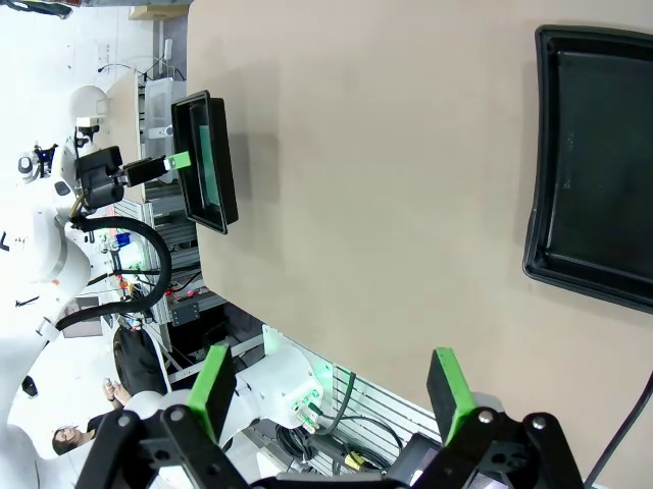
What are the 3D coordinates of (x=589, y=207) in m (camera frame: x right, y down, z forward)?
(0.199, -0.036, 0.225)

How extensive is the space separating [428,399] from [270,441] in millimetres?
865

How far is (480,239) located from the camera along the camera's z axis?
30.5 centimetres

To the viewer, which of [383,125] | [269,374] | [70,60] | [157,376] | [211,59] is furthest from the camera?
[70,60]

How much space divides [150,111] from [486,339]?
1.936 m

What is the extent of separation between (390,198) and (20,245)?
55.2cm

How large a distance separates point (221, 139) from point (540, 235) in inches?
15.22

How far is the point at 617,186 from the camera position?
8.06 inches

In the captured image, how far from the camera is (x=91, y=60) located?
2288 mm

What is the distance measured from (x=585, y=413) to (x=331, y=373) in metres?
0.540

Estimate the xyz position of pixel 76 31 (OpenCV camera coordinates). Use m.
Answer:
(-2.094, -1.868, 2.100)

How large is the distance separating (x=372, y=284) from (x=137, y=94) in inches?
53.83

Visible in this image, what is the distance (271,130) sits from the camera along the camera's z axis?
1.543 feet

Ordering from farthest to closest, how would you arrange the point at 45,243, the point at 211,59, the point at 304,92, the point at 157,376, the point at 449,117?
the point at 157,376, the point at 211,59, the point at 45,243, the point at 304,92, the point at 449,117

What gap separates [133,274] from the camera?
146.6cm

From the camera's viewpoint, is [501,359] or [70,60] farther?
[70,60]

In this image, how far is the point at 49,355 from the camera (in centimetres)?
220.4

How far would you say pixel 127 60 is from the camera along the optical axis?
2.518m

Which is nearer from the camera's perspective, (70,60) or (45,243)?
(45,243)

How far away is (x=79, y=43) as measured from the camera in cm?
215.9

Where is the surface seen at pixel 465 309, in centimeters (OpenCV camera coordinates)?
(13.3, 5.3, 33.0)

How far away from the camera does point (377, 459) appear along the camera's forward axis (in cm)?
68.8

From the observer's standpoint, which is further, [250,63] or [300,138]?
[250,63]
